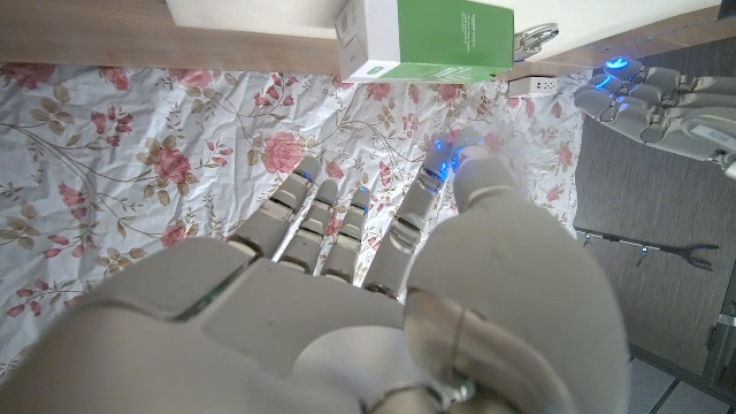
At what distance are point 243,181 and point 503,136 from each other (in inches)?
29.42

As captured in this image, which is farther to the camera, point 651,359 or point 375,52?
point 651,359

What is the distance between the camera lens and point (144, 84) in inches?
16.78

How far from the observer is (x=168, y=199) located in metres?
0.472

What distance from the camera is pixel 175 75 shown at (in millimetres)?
440

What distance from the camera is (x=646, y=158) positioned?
1647 millimetres

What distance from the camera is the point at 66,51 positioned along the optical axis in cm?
33.4

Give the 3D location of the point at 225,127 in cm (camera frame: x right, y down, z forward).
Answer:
(-28.1, -15.7, 49.2)

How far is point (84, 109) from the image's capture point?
1.327 ft

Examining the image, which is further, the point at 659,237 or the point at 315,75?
the point at 659,237

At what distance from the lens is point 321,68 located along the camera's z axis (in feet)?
1.649

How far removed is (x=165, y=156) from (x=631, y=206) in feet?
8.128

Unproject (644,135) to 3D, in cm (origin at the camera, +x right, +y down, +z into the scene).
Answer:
(21.8, -6.0, 20.6)

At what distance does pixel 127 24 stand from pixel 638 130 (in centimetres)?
50.8

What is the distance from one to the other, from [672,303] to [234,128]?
2606 mm

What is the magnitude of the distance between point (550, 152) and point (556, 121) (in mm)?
99

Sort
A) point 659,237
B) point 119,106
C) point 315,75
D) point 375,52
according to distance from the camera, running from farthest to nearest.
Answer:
point 659,237, point 315,75, point 119,106, point 375,52

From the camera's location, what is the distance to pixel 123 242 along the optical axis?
456mm

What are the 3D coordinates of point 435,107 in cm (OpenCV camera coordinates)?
(16.5, -26.3, 67.4)

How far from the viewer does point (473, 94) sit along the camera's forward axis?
729mm

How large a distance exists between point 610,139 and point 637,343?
1.361 meters

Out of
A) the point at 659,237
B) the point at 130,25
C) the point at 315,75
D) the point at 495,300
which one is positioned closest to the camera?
the point at 495,300

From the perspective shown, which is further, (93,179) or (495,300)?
(93,179)
